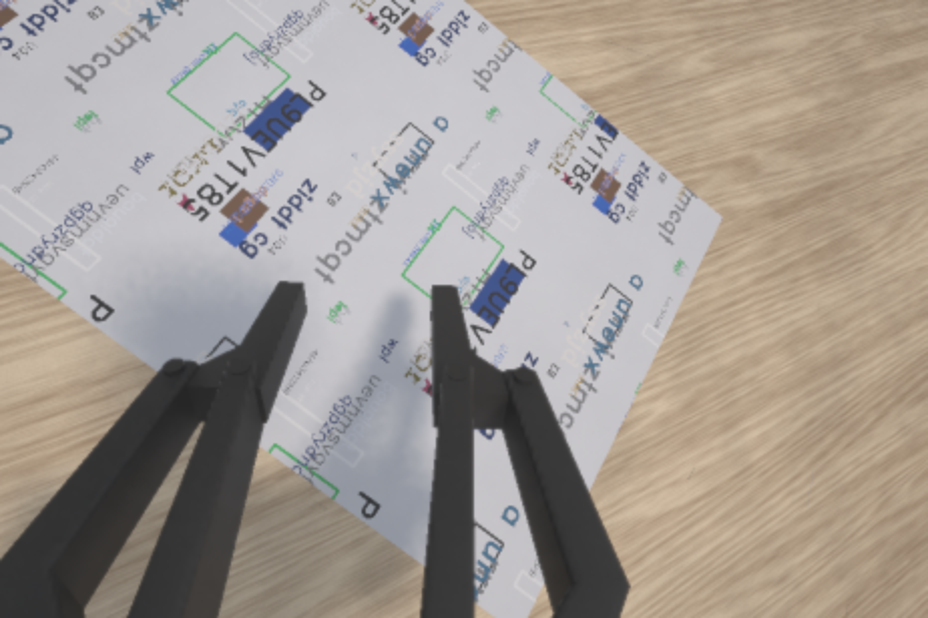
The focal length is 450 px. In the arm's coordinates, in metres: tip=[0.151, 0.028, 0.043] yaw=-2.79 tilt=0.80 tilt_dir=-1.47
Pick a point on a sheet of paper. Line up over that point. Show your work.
Sheet of paper: at (316, 157)
Going straight down, the gripper lands at: (354, 311)
Gap right in the image ≈ -0.020 m
Gap up in the image ≈ 0.063 m
Image right, in the arm's axes = (cos(yaw), sin(yaw)) = (cos(-2.79), sin(-2.79)) = (-0.939, -0.344)
Image up, in the arm's axes = (-sin(yaw), cos(yaw)) = (0.344, -0.939)
Move = gap right · image right + gap up · image up = -0.020 · (-0.939, -0.344) + 0.063 · (0.344, -0.939) = (0.040, -0.052) m
New position = tip + move = (0.151, 0.028) + (0.040, -0.052) = (0.191, -0.024) m
Distance to move = √(0.040² + (-0.052)²) = 0.066 m
Already lined up (within 0.02 m)? 0.066 ≥ 0.02, so no
